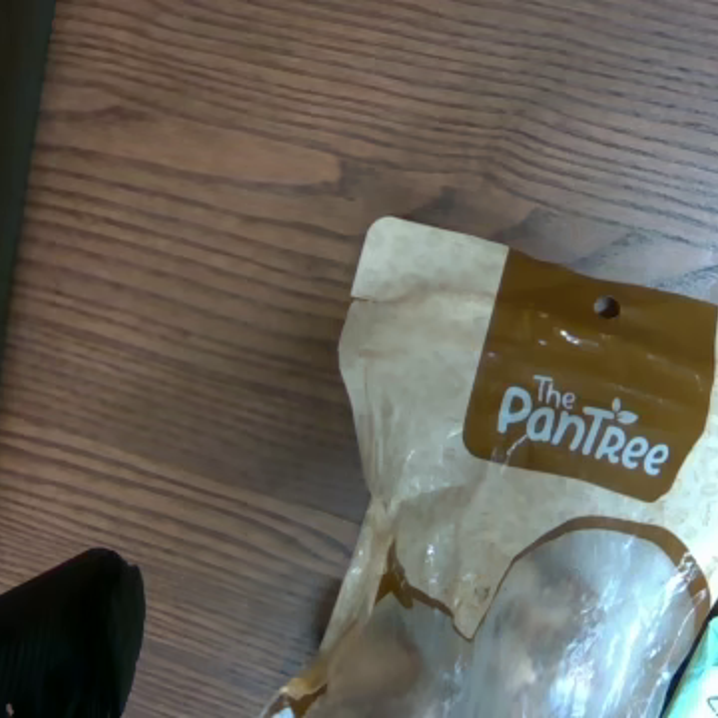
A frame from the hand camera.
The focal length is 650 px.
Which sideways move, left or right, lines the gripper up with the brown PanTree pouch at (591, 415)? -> right
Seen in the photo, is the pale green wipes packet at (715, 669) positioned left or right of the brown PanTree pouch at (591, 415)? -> right
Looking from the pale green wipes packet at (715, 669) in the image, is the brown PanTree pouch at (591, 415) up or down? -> up
